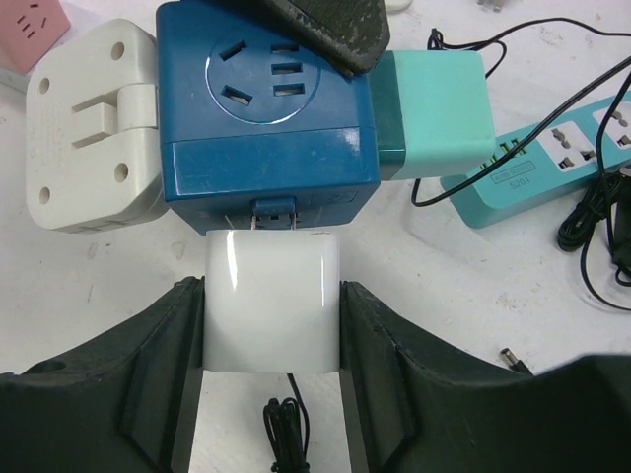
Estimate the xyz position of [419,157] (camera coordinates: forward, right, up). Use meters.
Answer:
(0.144, 0.034, 0.026)

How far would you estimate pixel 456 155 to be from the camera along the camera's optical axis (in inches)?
5.63

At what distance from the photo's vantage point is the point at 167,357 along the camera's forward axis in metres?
0.09

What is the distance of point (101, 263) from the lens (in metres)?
0.28

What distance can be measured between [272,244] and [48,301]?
0.717 feet

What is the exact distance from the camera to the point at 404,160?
14.3 centimetres

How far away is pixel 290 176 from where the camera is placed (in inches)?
4.48

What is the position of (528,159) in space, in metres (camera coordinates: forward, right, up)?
(0.299, 0.143, 0.052)

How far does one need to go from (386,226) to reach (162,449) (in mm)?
238

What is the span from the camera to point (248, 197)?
11.5 centimetres

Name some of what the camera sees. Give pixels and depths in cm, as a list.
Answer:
- blue socket (264, 118): 11.5 cm
- white plug (271, 301): 12.0 cm

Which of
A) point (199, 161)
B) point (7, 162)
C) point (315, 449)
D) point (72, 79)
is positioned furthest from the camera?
point (7, 162)

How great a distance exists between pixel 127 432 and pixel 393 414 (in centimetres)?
4.5

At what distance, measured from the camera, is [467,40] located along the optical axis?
15.05 inches

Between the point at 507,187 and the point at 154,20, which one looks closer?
the point at 507,187

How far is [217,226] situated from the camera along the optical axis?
137 mm

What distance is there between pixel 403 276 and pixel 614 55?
0.937 ft

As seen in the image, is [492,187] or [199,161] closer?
[199,161]
